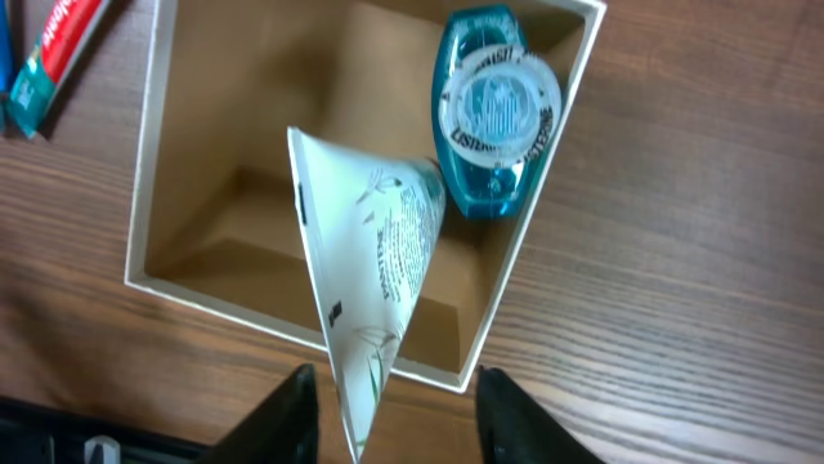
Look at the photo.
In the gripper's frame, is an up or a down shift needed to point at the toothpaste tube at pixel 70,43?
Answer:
up
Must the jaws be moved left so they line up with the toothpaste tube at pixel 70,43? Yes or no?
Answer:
yes
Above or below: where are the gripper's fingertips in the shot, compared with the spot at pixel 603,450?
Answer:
above
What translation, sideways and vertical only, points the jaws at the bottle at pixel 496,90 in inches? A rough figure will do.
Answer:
1 in right and 2 in up
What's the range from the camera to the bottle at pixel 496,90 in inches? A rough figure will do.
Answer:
6 in
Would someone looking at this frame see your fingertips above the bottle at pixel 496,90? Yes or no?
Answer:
no
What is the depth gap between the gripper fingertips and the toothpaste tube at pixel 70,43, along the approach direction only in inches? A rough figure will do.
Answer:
9 in
